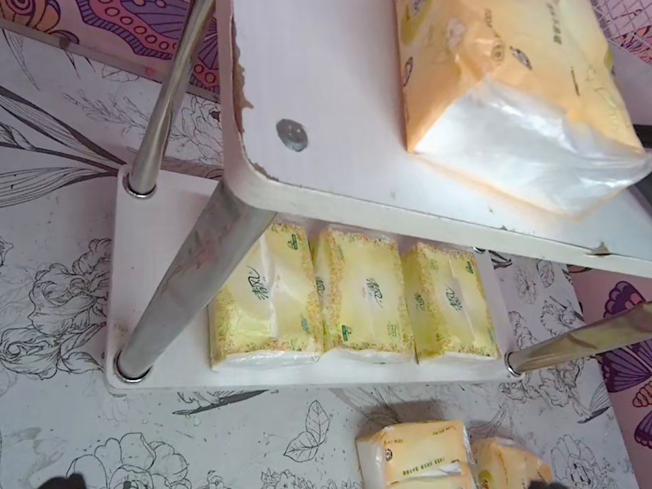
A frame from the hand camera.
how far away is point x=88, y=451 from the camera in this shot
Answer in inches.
15.0
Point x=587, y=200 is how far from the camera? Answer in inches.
7.9
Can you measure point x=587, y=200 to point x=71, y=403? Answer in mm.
403
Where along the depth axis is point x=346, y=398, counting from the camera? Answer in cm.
52.7
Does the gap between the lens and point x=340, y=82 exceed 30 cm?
nope
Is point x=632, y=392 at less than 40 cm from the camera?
nope
